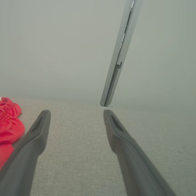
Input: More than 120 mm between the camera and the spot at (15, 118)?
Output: Yes
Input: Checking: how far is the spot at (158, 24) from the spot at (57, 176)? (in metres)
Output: About 0.780 m
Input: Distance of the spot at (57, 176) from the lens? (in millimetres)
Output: About 202 mm
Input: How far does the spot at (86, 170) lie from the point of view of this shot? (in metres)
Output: About 0.225 m
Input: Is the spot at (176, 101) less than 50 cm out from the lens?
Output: No
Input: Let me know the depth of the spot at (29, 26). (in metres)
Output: About 0.578 m
